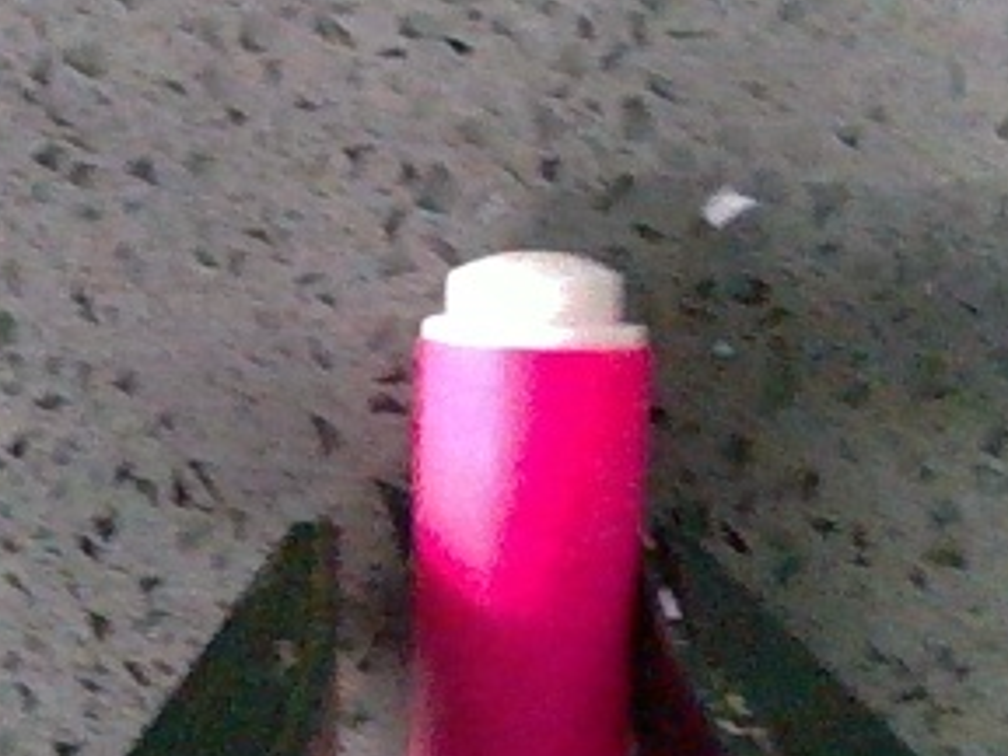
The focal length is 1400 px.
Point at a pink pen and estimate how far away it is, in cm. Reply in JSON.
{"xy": [533, 362], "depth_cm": 8.6}
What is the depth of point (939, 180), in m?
0.10
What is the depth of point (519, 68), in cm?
10.2
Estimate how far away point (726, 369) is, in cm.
10.1
